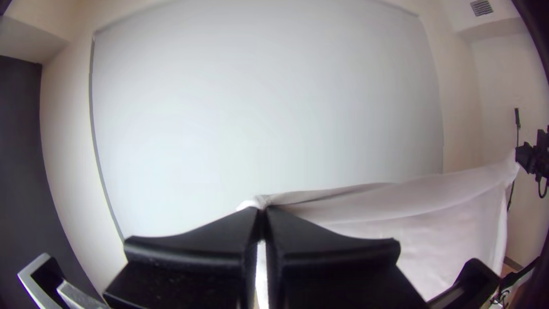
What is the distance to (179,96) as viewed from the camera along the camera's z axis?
649 mm

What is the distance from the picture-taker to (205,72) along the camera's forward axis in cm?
63.5

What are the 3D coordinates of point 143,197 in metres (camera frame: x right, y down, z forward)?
(-0.494, 0.166, 0.718)

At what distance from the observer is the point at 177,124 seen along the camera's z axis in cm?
66.6

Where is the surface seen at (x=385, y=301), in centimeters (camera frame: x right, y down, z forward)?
(2.7, 3.1, 2.8)

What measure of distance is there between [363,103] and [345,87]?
0.317 feet

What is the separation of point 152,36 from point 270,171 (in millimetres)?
730

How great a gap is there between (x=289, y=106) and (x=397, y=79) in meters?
0.495

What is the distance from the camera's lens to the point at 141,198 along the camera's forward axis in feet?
2.359

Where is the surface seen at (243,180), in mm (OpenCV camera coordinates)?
(-62, 79, 700)

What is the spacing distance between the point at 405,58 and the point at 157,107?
1.058m

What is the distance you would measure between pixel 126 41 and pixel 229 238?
0.966 m

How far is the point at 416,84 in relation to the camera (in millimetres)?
629

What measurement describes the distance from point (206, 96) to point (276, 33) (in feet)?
1.121

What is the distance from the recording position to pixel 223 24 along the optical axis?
1.974ft

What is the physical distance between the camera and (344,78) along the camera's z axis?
633 mm

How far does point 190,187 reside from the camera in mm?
707

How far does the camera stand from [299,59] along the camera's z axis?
2.043 feet
